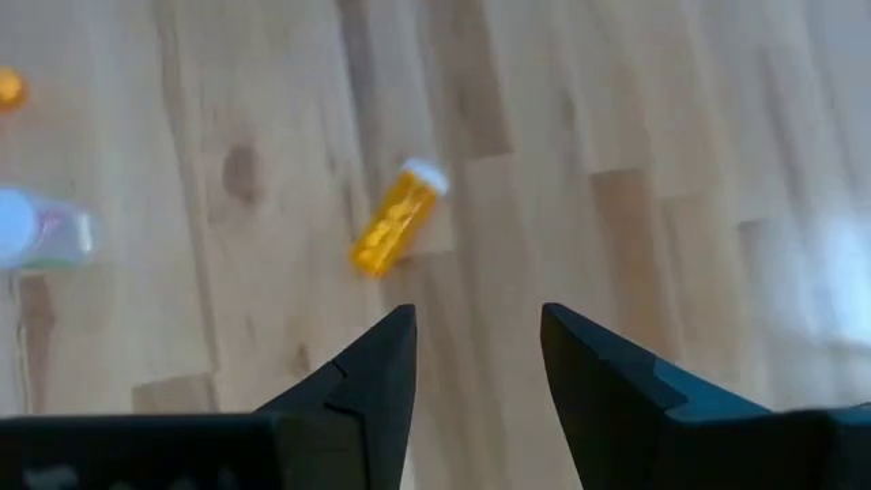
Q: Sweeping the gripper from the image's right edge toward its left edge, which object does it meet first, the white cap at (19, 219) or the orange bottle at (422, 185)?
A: The orange bottle
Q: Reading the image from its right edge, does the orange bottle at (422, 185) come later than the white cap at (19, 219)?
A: No
